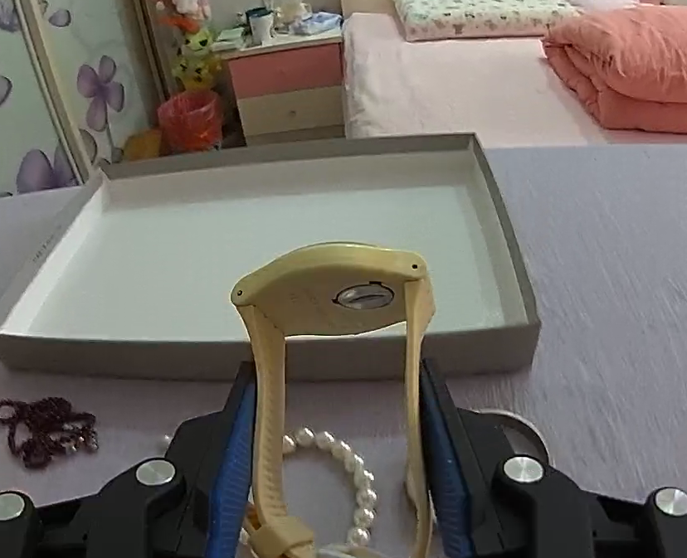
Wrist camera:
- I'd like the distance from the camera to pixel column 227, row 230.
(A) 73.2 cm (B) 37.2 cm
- (B) 37.2 cm
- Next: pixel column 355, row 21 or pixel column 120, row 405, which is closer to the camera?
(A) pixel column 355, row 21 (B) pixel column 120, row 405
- (B) pixel column 120, row 405
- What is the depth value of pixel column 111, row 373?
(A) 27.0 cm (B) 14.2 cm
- (A) 27.0 cm
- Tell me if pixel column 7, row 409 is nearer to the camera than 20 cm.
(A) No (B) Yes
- (A) No
